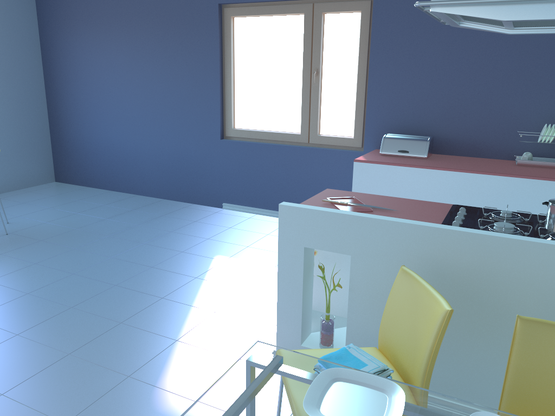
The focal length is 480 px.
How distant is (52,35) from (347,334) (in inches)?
201

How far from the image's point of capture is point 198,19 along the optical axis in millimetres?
4595

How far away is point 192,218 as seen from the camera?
465cm

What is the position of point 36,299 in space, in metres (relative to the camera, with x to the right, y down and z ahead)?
(-1.48, 0.56, 2.95)

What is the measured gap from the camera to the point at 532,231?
1957mm

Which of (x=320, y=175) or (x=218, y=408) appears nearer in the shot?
(x=218, y=408)

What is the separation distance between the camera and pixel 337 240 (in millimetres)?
2043

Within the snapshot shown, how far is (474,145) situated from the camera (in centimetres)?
376

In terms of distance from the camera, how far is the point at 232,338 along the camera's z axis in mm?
2551

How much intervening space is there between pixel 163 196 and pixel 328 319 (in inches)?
138

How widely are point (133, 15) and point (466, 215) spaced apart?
13.6ft

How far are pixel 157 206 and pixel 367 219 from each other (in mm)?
3463

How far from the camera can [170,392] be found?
2.12 metres

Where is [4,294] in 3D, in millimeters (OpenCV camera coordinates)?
(-1705, 540, 3004)

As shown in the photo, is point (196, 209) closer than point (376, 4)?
No

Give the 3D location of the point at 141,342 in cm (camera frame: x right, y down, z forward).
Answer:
(-71, 70, 250)

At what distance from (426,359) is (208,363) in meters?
1.21

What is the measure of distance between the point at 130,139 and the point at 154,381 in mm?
3663

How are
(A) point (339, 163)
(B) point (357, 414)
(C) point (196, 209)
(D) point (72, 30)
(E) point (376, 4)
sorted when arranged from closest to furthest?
(B) point (357, 414) → (E) point (376, 4) → (A) point (339, 163) → (C) point (196, 209) → (D) point (72, 30)

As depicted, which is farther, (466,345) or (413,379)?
(466,345)

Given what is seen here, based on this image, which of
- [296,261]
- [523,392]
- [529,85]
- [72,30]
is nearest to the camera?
[523,392]

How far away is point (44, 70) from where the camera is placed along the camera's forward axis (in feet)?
18.6

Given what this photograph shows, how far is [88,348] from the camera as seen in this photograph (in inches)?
95.8
